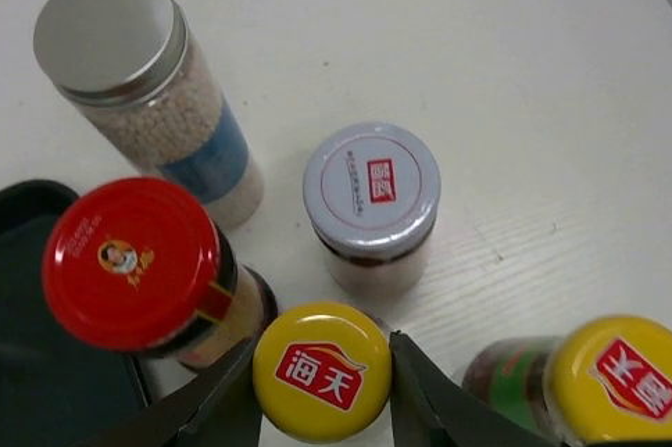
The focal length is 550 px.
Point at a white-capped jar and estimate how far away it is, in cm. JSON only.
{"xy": [371, 190], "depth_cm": 24.0}
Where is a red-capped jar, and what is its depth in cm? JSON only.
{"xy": [142, 276], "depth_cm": 19.6}
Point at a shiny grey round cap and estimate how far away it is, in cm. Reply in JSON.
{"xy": [111, 29], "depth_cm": 20.9}
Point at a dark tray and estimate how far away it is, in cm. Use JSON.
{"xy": [28, 392], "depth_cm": 32.5}
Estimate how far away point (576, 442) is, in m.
0.121
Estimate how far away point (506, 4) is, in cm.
37.3
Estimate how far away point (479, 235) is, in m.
0.330
